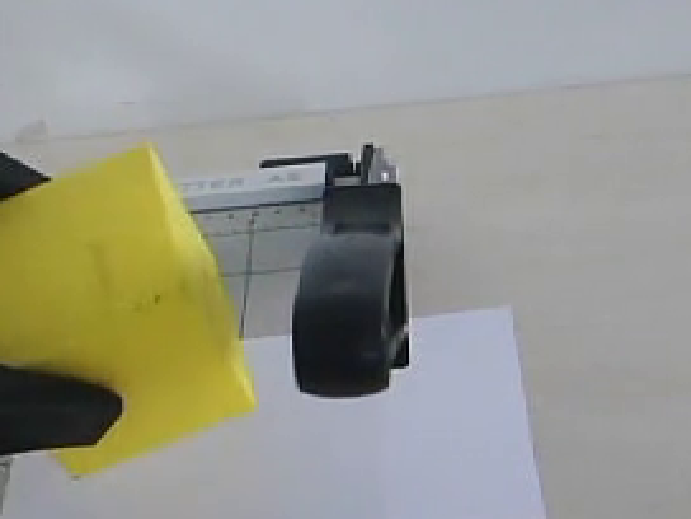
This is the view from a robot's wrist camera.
Which is further off, the paper located at <384, 441> or the cube located at <113, 306>?
Options: the paper | the cube

the paper

i need the depth for the spot at <489, 484>
Options: 182mm | 367mm | 90mm

367mm

How far away from the viewer does the spot at <677, 484> sit?
Options: 233mm | 414mm

414mm

Need depth of the spot at <461, 21> from the camera.
Options: 640mm | 1032mm | 2684mm | 1664mm

640mm

Tell which is farther away: the spot at <74, 405> or the spot at <301, 171>.
Options: the spot at <74, 405> | the spot at <301, 171>

the spot at <301, 171>

Find which of the spot at <689, 87> and the spot at <412, 471> lies farther from the camera.
Options: the spot at <412, 471> | the spot at <689, 87>

the spot at <689, 87>

